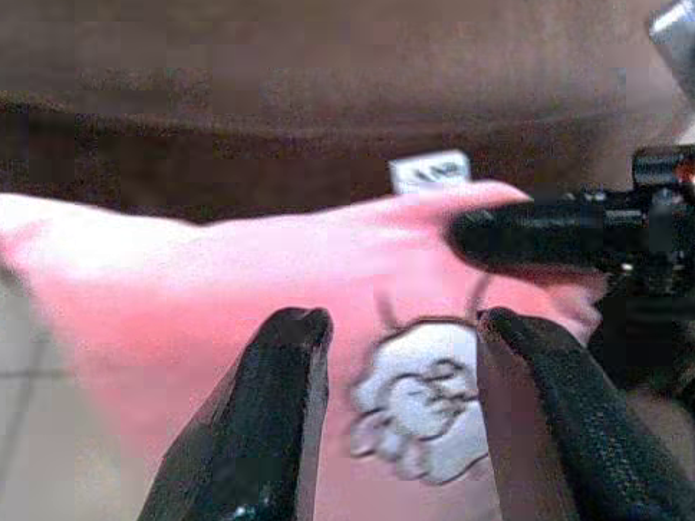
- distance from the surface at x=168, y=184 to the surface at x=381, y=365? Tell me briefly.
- Straight-line distance, the surface at x=168, y=184 to the surface at x=381, y=365: 0.184 metres.
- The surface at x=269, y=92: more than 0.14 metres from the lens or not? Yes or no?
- yes
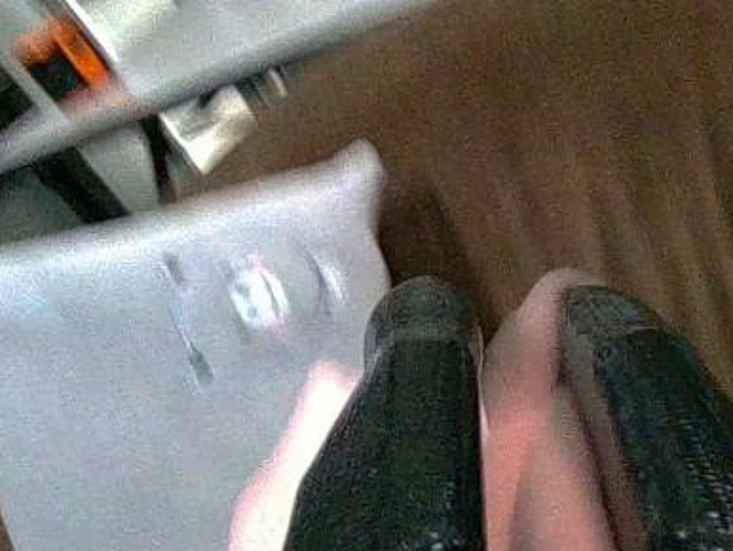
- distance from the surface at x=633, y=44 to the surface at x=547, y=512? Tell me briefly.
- Straight-line distance, the surface at x=633, y=44 to the surface at x=547, y=512: 0.375 metres.
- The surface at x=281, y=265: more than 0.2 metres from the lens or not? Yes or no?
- yes
